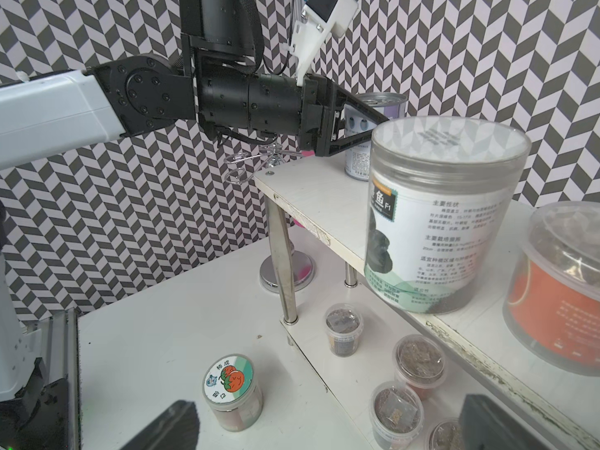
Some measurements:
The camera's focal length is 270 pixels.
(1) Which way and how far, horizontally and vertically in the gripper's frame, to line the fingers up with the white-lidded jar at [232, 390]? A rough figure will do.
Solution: left 13 centimetres and down 28 centimetres
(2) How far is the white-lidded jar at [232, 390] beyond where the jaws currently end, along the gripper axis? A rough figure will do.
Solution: approx. 22 centimetres
